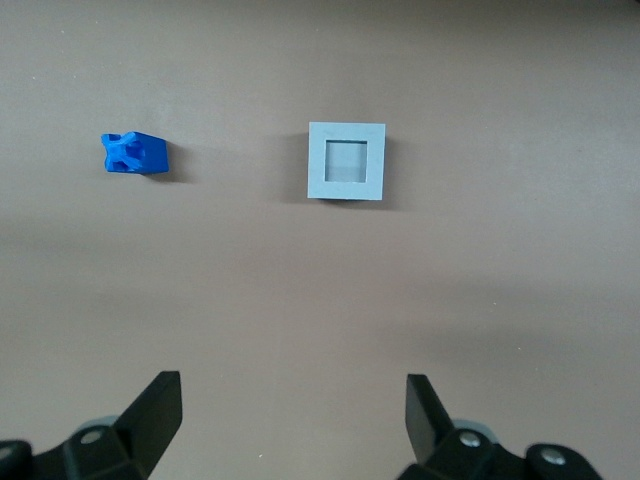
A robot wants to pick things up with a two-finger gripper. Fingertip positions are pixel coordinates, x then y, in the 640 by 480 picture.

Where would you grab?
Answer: [[103, 169], [157, 135]]

